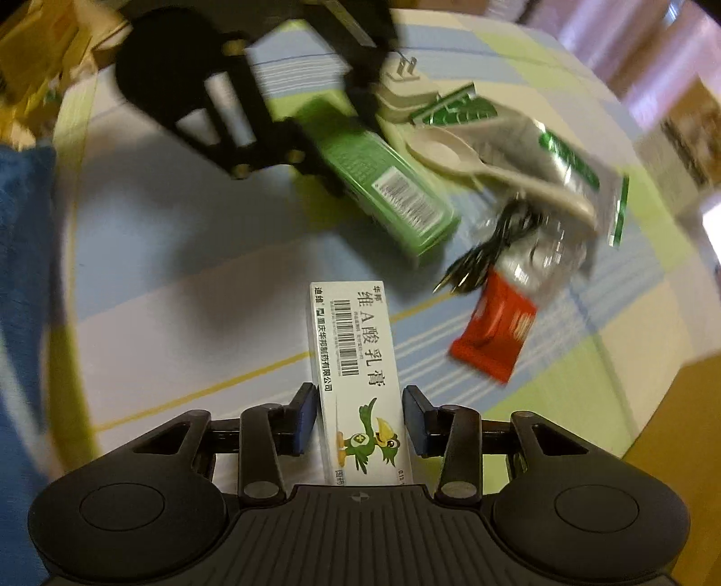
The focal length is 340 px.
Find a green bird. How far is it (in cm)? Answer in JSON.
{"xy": [362, 439], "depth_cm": 12.6}
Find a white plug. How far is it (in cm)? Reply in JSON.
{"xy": [401, 86], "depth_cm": 23.0}
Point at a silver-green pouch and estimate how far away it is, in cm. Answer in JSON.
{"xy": [550, 153], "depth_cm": 18.3}
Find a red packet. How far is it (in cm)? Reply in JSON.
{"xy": [496, 334], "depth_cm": 17.5}
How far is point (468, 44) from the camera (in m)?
0.33
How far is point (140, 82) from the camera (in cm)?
8.2
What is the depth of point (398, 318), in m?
0.19
